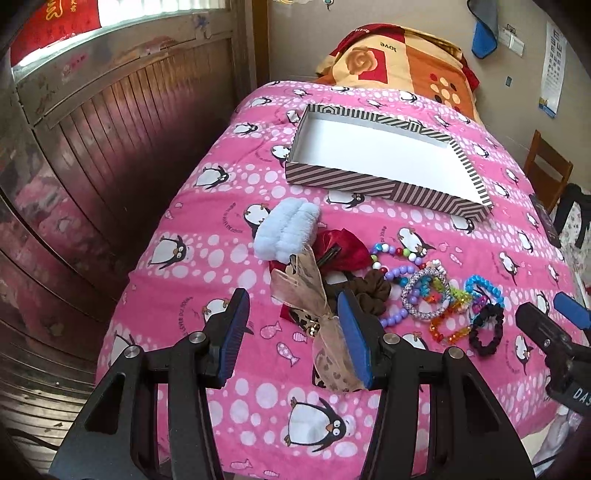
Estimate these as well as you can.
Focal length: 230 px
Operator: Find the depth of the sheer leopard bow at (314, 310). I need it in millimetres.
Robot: about 171 mm
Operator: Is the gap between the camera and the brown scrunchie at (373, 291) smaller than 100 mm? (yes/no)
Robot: no
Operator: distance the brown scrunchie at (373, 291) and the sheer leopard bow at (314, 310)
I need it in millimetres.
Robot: about 62 mm
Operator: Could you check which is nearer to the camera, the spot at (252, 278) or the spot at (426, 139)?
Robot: the spot at (252, 278)
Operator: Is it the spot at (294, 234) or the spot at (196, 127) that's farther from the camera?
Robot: the spot at (196, 127)
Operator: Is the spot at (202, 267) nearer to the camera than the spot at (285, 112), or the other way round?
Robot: the spot at (202, 267)
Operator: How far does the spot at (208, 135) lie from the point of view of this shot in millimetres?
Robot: about 556 mm
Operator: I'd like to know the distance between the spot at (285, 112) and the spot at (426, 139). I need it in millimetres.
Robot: about 309 mm
